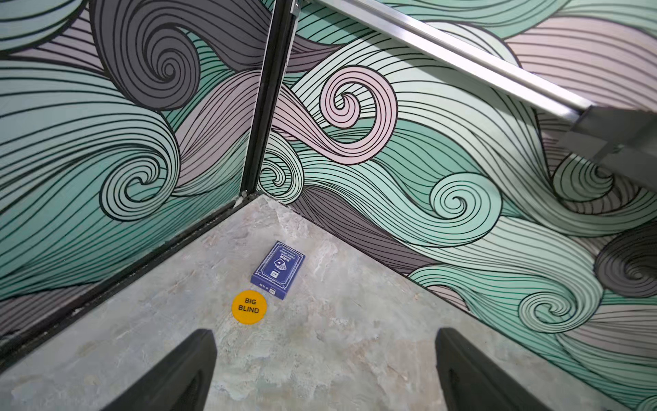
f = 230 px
The estimated depth of pixel (53, 141) from the camera is 0.213 meters.
The depth of pixel (138, 328) is 0.262 meters.
Weighing pixel (90, 65) against pixel (215, 147) for camera distance, the nearer is pixel (90, 65).
Looking through the camera, pixel (288, 126) is about 0.510 meters away.
In this image, the depth of pixel (342, 54) is roughly 0.425 meters.
The photo places pixel (221, 196) at a depth of 0.513 meters.
